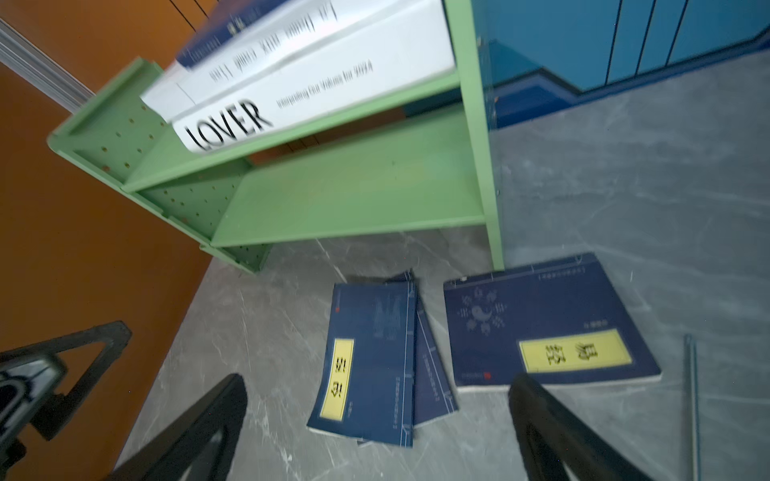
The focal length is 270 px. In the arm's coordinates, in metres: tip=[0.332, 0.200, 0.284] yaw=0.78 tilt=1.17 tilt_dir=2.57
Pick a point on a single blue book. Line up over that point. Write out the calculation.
Single blue book: pixel (550, 317)
Spot straight below the gripper: (487, 431)
Gap right in the image ~ 0.094 m
Gap up in the image ~ 0.097 m
Image right, in the arm's axes = (cos(yaw), sin(yaw)) = (cos(0.78), sin(0.78)) = (0.711, 0.703)
Image up, in the arm's axes = (-sin(yaw), cos(yaw)) = (-0.703, 0.711)
Move = gap right * image right + gap up * image up = 0.094 * (0.711, 0.703) + 0.097 * (-0.703, 0.711) = (-0.001, 0.135) m
Target = tip + move = (0.332, 0.200) + (-0.001, 0.135) = (0.331, 0.335) m
Length of the move = sqrt((-0.001)**2 + 0.135**2) = 0.135 m
Lined up before the move (within 0.02 m)? 0.135 >= 0.02, so no
